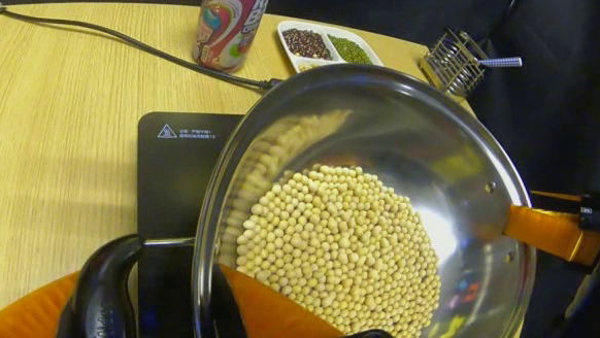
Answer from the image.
The depth of the point at [423, 62] is 48.1cm.
The depth of the point at [404, 302] is 20.7cm.
The depth of the point at [407, 29] is 68.9cm.
The depth of the point at [274, 43] is 35.8cm.
